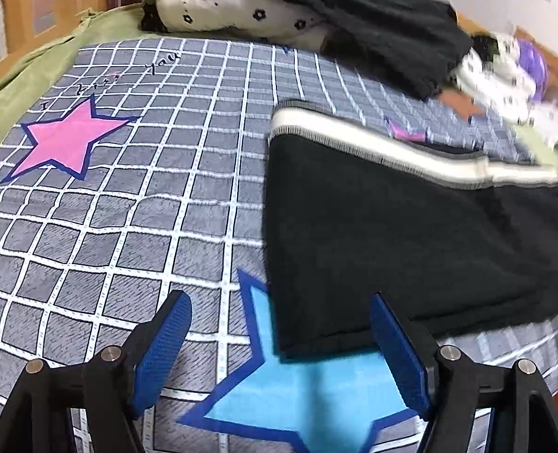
ok so the spot at pixel 258,93 and the black pants located at 405,240, which one is further away from the camera in this shot
Use a full sentence.
Of the spot at pixel 258,93 and the black pants located at 405,240, the more distant from the viewpoint is the spot at pixel 258,93.
ok so the grey checked blanket located at 135,231 and the spot at pixel 94,368, which one is further away from the camera in this shot
Use a full sentence.
Of the grey checked blanket located at 135,231 and the spot at pixel 94,368, the more distant from the viewpoint is the grey checked blanket located at 135,231.
ok so the spot at pixel 126,63 and the spot at pixel 124,233, which one is further away from the camera in this shot
Use a full sentence.
Of the spot at pixel 126,63 and the spot at pixel 124,233, the more distant from the viewpoint is the spot at pixel 126,63.
ok so the spot at pixel 355,119 and the spot at pixel 298,104, which one is further away from the camera in this shot
Use a full sentence.
Of the spot at pixel 355,119 and the spot at pixel 298,104, the more distant from the viewpoint is the spot at pixel 355,119.
How far from the camera would you say the spot at pixel 195,446 is? Use a full sentence.
Along the camera's viewing axis, the spot at pixel 195,446 is 121 mm out.
